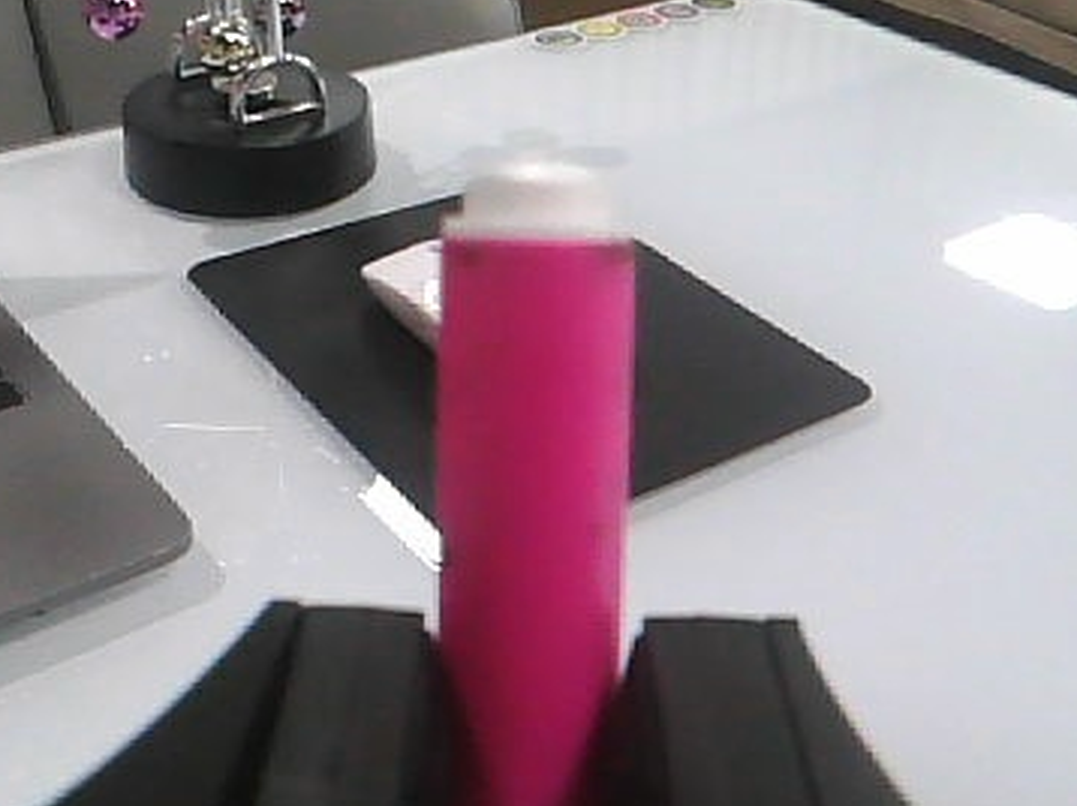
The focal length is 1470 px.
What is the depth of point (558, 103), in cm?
70.9
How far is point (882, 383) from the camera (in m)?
0.502
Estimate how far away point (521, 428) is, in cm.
10.4
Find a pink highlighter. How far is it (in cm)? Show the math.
Pixel: (533, 332)
Endpoints: (444, 660), (619, 665)
Span in pixels = √((619 - 444)² + (665 - 660)²) = 175 px
Physical span ≈ 1.3 cm
Depth = focal length · physical span / span in pixels = 1470 · 1.3 / 175 = 10.9 cm
